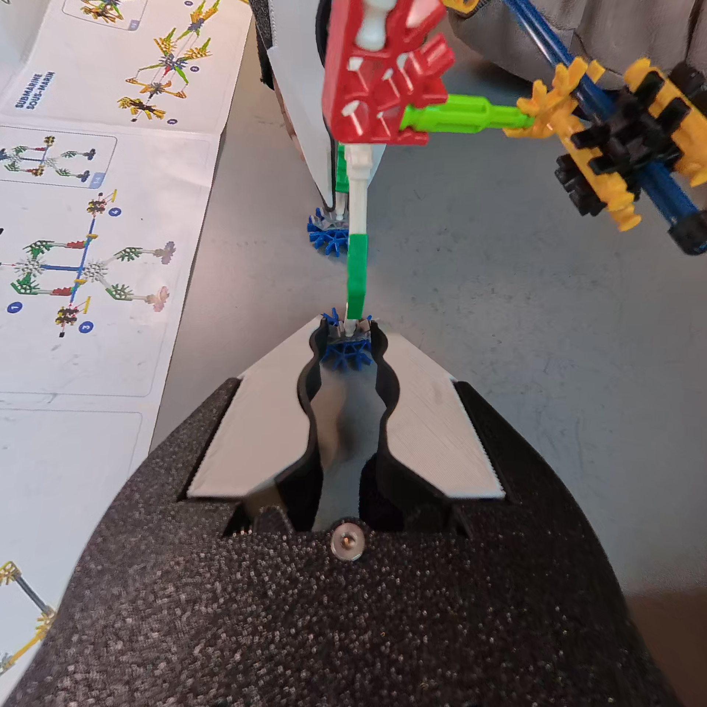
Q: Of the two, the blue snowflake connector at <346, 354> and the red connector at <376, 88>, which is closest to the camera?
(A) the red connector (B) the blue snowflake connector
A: (A)
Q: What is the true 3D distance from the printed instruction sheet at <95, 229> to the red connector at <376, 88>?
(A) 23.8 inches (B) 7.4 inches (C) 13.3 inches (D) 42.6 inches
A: (B)
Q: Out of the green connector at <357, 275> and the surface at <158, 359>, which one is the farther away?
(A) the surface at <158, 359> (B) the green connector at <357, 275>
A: (A)
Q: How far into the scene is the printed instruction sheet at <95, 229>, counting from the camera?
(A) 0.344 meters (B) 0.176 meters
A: (B)
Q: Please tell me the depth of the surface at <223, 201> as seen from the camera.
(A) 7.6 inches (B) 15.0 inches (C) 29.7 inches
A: (A)
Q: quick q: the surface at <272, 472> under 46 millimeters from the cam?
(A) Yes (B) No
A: (B)
